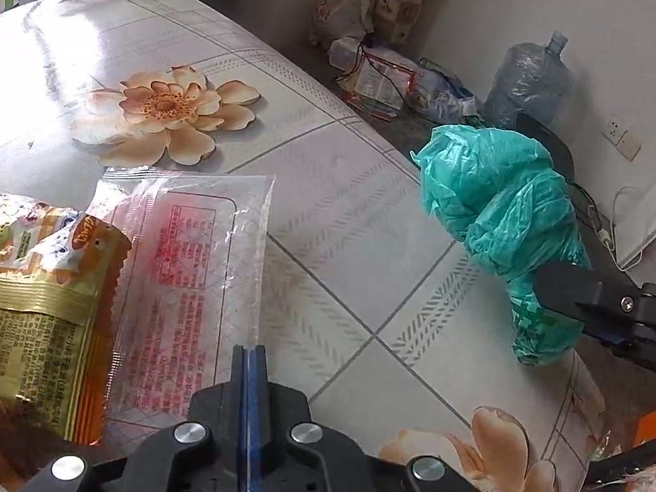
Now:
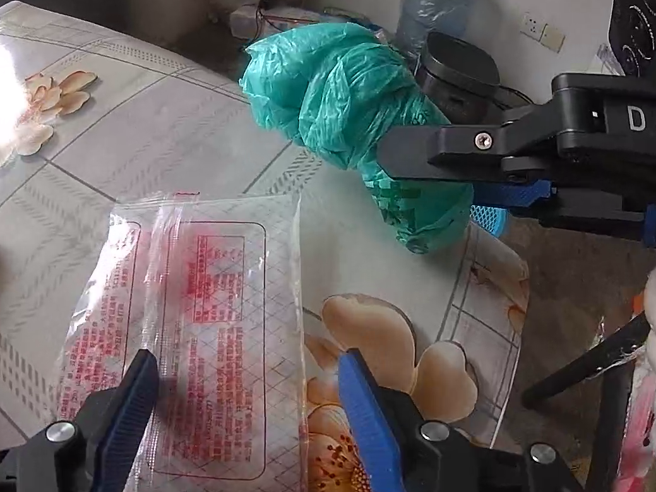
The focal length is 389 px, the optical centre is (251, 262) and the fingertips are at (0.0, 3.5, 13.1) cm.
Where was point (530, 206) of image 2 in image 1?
[616, 343]
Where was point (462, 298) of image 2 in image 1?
[562, 423]
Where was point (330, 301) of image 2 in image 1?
[479, 412]
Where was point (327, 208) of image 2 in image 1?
[470, 310]
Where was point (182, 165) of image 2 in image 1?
[362, 237]
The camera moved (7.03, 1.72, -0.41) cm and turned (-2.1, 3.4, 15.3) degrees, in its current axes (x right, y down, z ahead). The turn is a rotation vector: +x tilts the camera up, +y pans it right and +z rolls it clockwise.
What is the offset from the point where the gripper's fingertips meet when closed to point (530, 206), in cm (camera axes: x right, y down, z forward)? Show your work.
Match in image 1: (616, 343)
Lens distortion: too large to triangulate
Depth by eye ≈ 13.2 cm
Right of the camera ≈ 11.8 cm
Down from the camera ≈ -2.4 cm
From the fingertips = (right, down, depth) − fingertips = (11.8, -2.4, 13.2) − (0.0, 3.5, 13.1) = (11.8, -5.9, 0.1) cm
Between the fingers? no
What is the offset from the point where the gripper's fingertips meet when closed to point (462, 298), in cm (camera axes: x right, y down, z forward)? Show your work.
Match in image 1: (562, 423)
Lens distortion: too large to triangulate
Depth by eye ≈ 14.8 cm
Right of the camera ≈ 9.0 cm
Down from the camera ≈ 1.5 cm
From the fingertips = (right, down, depth) − fingertips = (9.0, 1.5, 14.8) − (0.0, 3.5, 13.1) = (9.0, -2.0, 1.7) cm
Between the fingers? no
